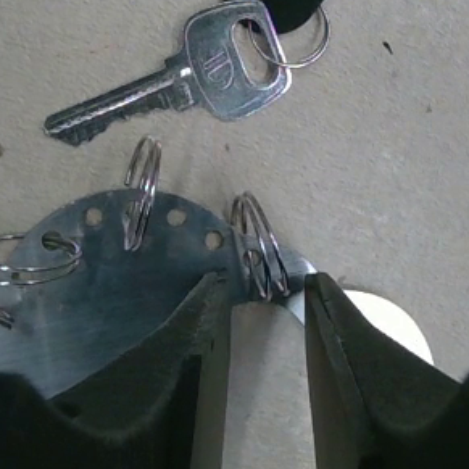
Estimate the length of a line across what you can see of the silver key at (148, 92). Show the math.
True span: about 5.2 cm
Edge pixels: (45, 132), (278, 43)
Span in pixels = sqrt((278 - 45)^2 + (132 - 43)^2) = 249 px
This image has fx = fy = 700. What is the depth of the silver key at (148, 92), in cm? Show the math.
Distance from the camera = focal length * true span / span in pixels = 700 * 5.2 / 249 = 14.6 cm
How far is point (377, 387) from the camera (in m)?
0.080
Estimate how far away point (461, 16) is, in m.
0.164
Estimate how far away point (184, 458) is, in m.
0.074
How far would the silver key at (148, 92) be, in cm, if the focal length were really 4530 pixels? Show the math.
Distance from the camera = focal length * true span / span in pixels = 4530 * 5.2 / 249 = 94.6 cm
